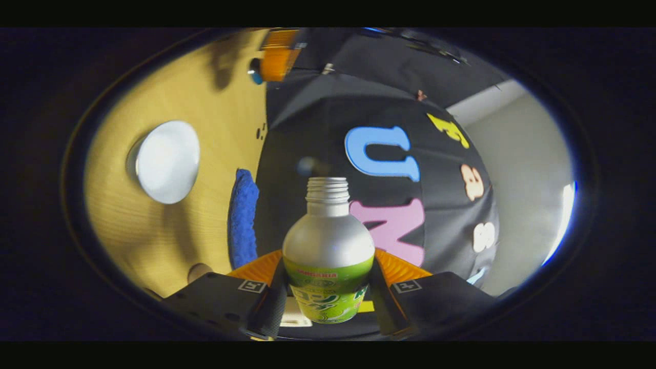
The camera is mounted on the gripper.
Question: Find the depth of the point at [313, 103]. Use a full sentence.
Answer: The estimated depth of the point at [313, 103] from the camera is 57cm.

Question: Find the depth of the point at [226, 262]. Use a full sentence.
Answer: The estimated depth of the point at [226, 262] from the camera is 25cm.

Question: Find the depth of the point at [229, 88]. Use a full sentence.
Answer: The estimated depth of the point at [229, 88] from the camera is 23cm.

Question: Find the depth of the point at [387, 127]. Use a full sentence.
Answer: The estimated depth of the point at [387, 127] from the camera is 58cm.

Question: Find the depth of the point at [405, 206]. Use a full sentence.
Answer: The estimated depth of the point at [405, 206] from the camera is 53cm.

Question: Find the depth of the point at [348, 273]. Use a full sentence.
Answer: The estimated depth of the point at [348, 273] from the camera is 9cm.

